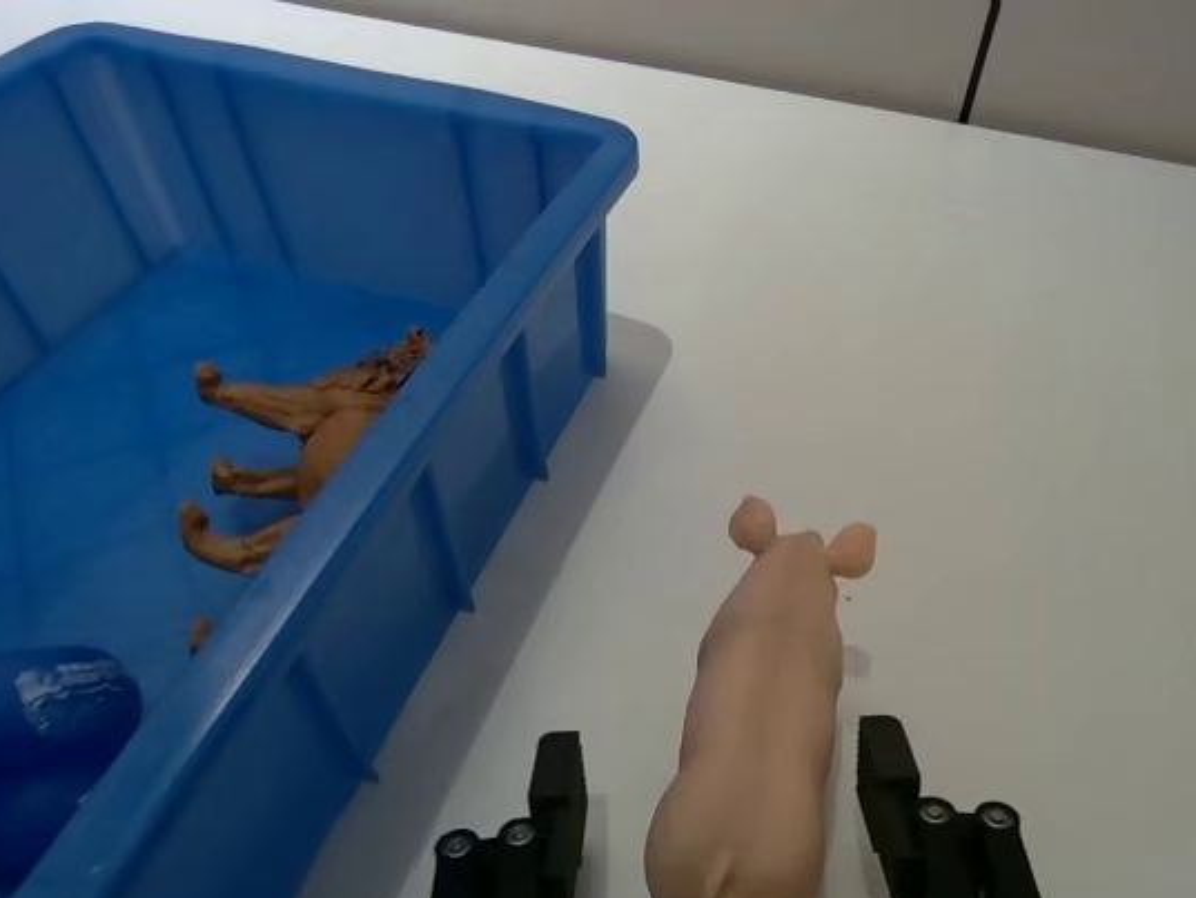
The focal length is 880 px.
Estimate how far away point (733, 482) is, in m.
0.251
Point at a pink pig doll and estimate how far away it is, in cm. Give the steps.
Location: (767, 691)
Edge pixels: (687, 711), (834, 735)
Apparent span = √((834 - 687)² + (735 - 711)²) = 149 px
Physical span ≈ 2.6 cm
Depth = focal length · physical span / apparent span = 880 · 2.6 / 149 = 15.4 cm
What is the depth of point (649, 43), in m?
0.420
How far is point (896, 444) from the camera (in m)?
0.266
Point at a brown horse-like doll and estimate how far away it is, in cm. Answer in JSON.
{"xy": [310, 424], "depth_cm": 22.0}
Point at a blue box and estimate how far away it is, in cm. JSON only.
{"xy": [468, 368], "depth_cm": 17.2}
